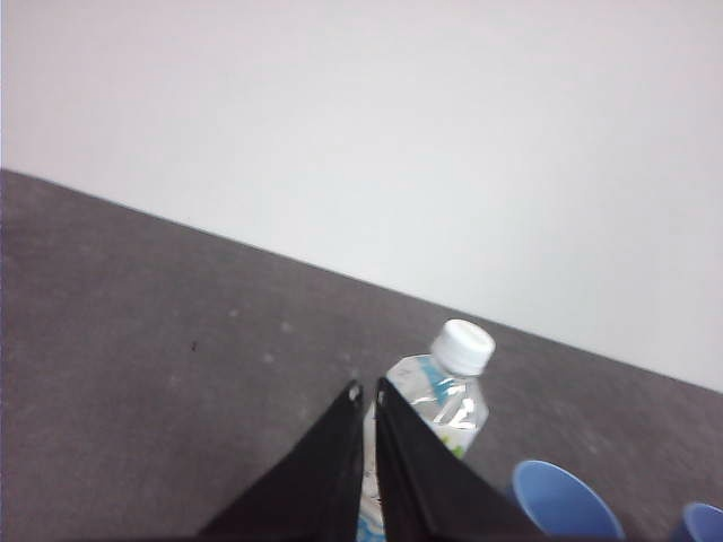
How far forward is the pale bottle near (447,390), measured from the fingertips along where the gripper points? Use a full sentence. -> The forward distance from the fingertips along the approach axis to the pale bottle near (447,390) is 5.4 in.
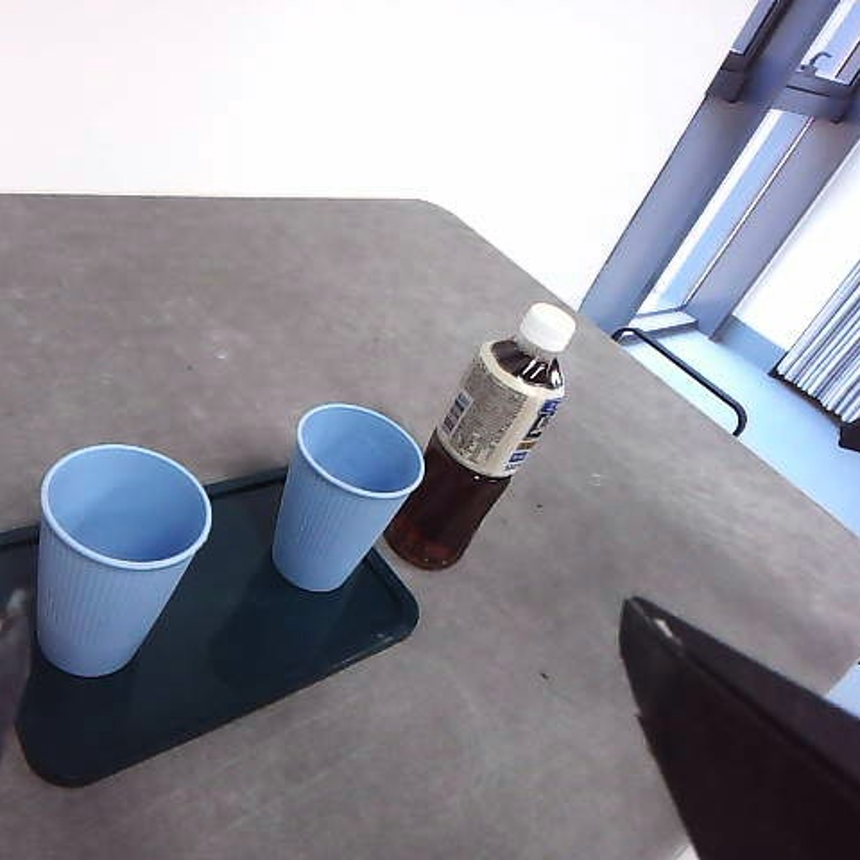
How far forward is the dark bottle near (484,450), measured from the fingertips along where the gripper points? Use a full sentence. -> The forward distance from the fingertips along the approach axis to the dark bottle near (484,450) is 15.9 in.
